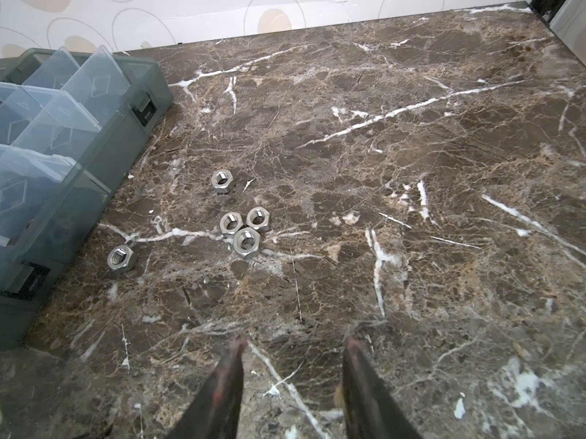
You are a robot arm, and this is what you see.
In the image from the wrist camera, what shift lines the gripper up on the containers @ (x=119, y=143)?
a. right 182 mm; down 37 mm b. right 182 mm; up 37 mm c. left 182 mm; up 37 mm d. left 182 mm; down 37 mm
c.
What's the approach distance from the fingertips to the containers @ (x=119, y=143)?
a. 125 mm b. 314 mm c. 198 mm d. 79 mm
c.
